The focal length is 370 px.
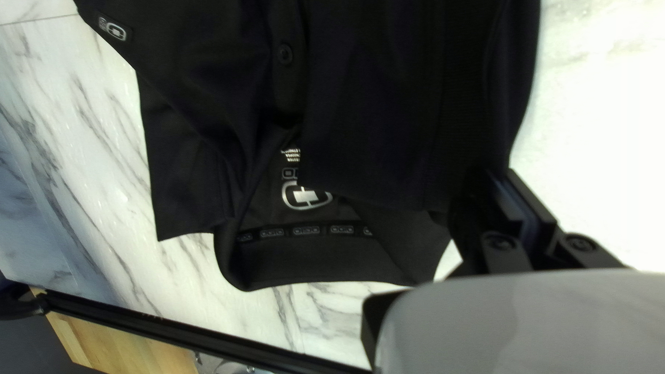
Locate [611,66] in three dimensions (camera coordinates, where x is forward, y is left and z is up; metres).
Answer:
(0.176, -0.131, 0.061)

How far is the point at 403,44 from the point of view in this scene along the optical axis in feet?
0.61

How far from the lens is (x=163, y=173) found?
0.890ft

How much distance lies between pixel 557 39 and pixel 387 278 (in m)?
0.17

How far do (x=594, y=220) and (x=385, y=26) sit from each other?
158 mm

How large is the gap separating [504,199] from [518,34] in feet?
0.30

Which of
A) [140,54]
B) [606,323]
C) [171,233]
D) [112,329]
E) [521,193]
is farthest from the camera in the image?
[112,329]

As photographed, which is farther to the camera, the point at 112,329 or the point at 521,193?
the point at 112,329

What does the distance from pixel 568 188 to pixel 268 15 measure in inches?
7.75

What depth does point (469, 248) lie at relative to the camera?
0.13m

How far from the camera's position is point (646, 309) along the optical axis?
2.72 inches

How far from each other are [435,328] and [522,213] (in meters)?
0.07

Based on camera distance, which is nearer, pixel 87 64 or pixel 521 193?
pixel 521 193

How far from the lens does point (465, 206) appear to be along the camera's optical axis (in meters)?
0.14

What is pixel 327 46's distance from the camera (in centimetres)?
20.2

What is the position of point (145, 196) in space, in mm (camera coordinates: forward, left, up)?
(341, 172, 0)

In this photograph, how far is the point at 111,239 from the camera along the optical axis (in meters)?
0.39

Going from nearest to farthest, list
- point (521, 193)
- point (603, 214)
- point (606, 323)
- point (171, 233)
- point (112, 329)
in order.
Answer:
1. point (606, 323)
2. point (521, 193)
3. point (603, 214)
4. point (171, 233)
5. point (112, 329)

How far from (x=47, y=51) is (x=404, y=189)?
1.018 feet

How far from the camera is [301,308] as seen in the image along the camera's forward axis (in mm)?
333

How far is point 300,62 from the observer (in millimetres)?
223

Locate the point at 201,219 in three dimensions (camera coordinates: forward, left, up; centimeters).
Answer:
(26.3, 9.3, -1.6)

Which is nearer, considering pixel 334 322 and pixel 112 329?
pixel 334 322
